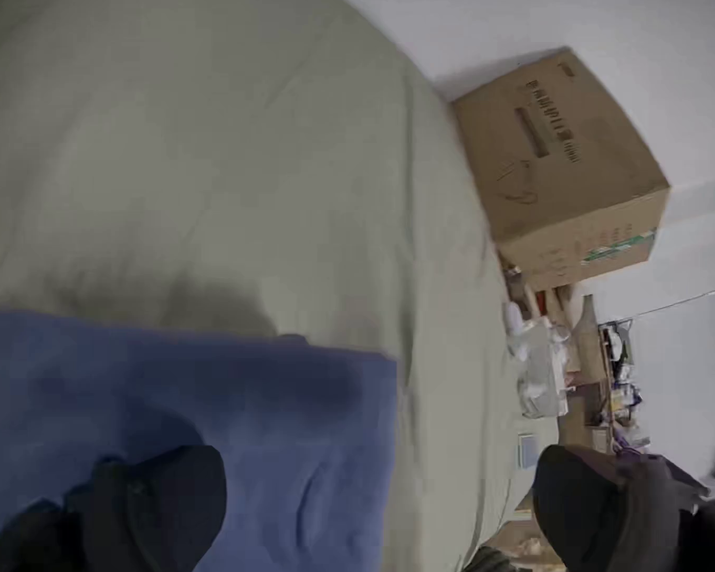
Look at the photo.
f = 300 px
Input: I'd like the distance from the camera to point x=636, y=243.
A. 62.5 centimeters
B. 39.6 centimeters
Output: A. 62.5 centimeters
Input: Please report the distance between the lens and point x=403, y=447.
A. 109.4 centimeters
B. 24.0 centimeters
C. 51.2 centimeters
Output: B. 24.0 centimeters
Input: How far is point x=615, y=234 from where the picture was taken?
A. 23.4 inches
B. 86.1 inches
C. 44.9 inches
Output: A. 23.4 inches
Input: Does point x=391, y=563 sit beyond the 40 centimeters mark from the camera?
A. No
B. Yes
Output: A. No
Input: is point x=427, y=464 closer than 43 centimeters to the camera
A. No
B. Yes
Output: B. Yes
